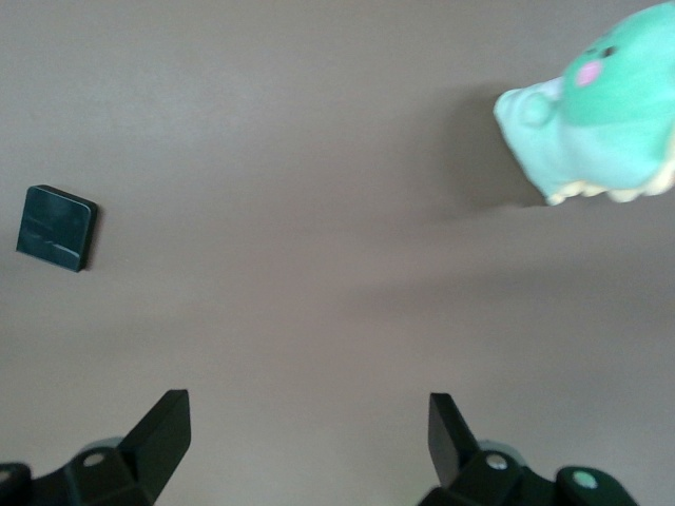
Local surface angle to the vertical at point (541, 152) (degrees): 6
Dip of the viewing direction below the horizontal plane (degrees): 76
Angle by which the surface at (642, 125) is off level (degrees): 38
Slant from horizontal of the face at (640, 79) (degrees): 32
